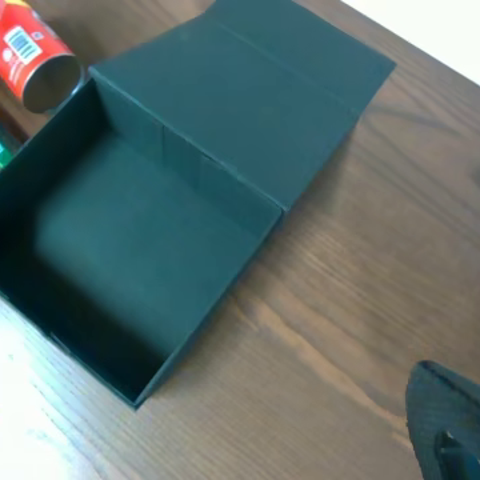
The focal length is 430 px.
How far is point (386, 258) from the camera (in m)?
0.399
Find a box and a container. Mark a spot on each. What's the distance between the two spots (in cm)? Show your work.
Box: pixel (112, 231), depth ≈ 40.1 cm
Container: pixel (32, 60), depth ≈ 37.2 cm
Offset across the image ≈ 16.1 cm
Depth offset = 40.1 − 37.2 = 2.9 cm
Distance = √(offset across the image² + depth offset²) = √(16.1² + 2.9²) = 16.4 cm
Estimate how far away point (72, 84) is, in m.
0.418
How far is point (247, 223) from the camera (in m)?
0.387
